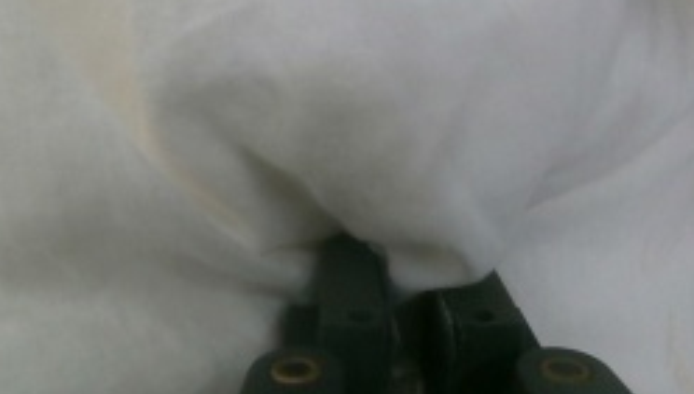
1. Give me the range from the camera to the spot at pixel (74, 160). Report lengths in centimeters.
10.9
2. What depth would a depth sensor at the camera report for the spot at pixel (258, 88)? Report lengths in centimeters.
9.7
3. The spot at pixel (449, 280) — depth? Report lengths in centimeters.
9.8
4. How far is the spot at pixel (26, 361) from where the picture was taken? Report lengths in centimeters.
10.7
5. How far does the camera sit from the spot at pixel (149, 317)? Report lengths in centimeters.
11.2
